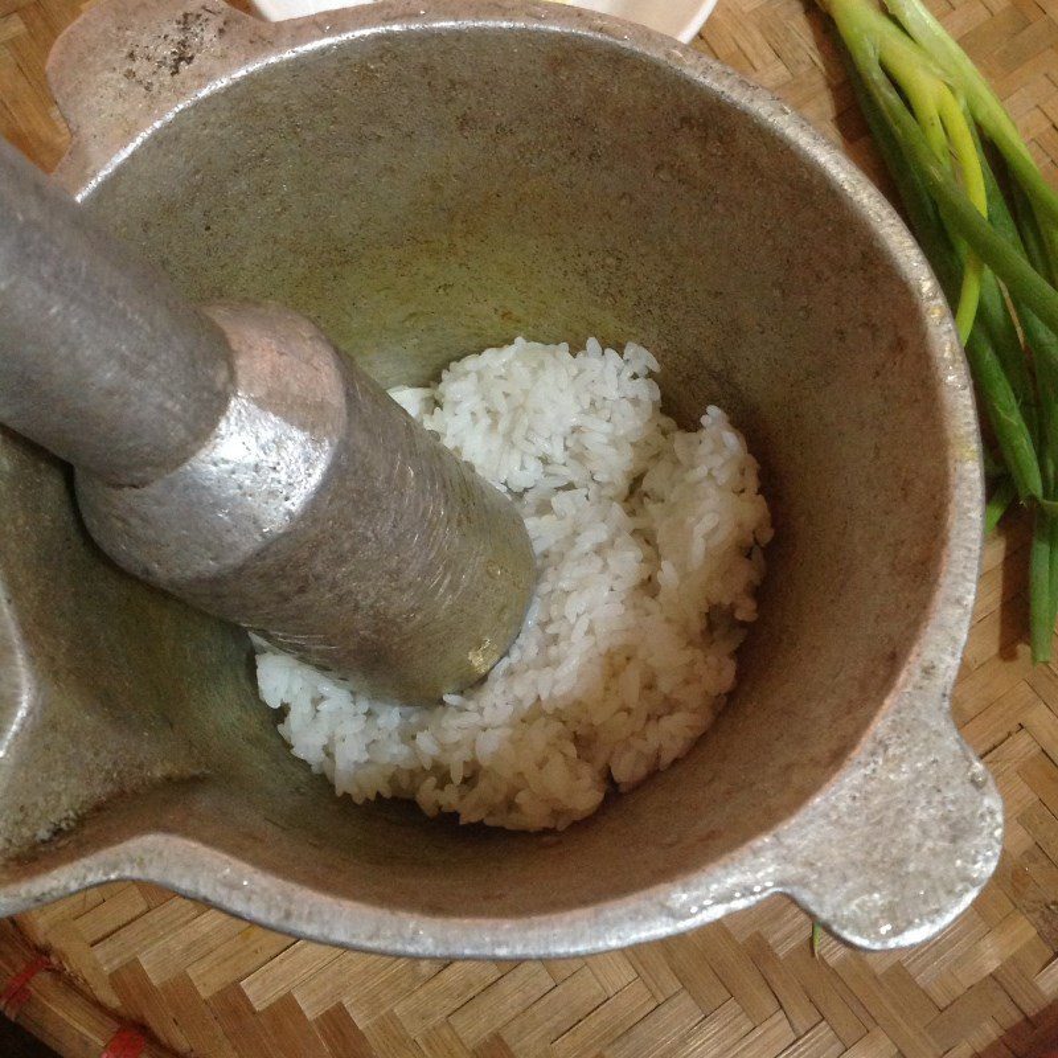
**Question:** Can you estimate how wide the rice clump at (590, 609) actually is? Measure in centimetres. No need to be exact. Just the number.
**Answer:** 9

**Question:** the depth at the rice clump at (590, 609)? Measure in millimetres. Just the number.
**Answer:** 292

